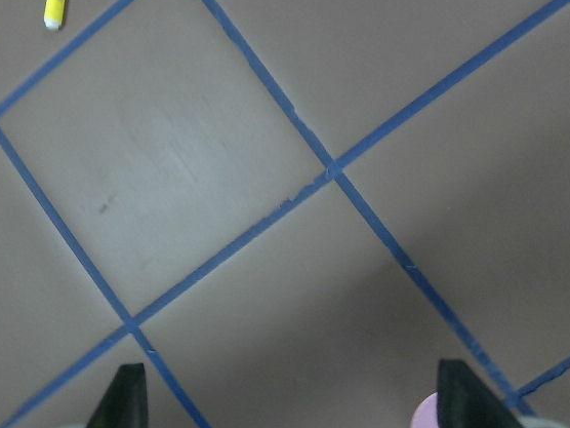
sideways alignment to the yellow pen	20.0 centimeters to the left
the yellow pen vertical offset from gripper line, tool frame	20.2 centimeters up
remaining gripper advance to the yellow pen	31.0 centimeters
